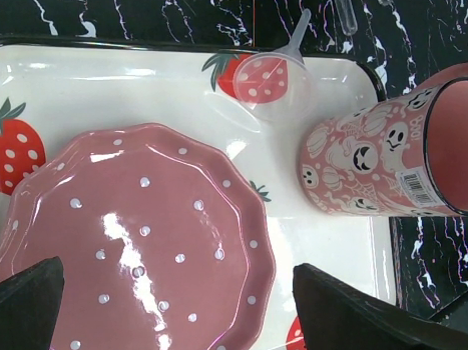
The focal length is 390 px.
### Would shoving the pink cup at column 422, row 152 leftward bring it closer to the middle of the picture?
Yes.

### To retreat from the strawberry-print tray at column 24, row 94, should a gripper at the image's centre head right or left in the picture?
Right.

